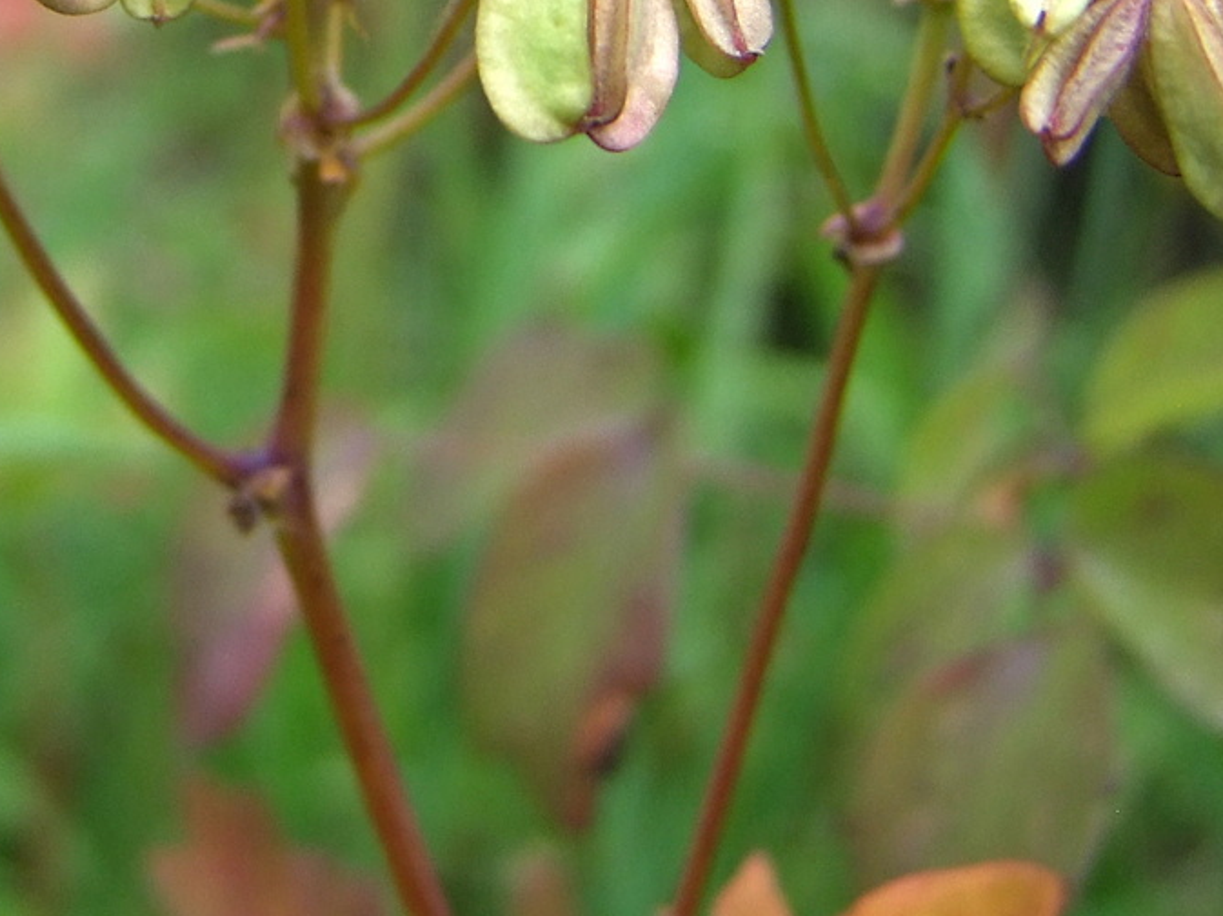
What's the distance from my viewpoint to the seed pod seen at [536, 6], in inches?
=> Approx. 5.4 inches.
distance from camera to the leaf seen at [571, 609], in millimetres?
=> Approx. 190 millimetres.
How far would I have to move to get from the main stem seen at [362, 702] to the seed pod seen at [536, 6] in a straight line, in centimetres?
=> Approx. 3.7 centimetres.
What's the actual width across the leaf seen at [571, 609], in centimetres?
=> Approx. 1.1 centimetres.
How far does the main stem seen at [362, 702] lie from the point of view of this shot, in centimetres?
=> Approx. 15.5 centimetres.
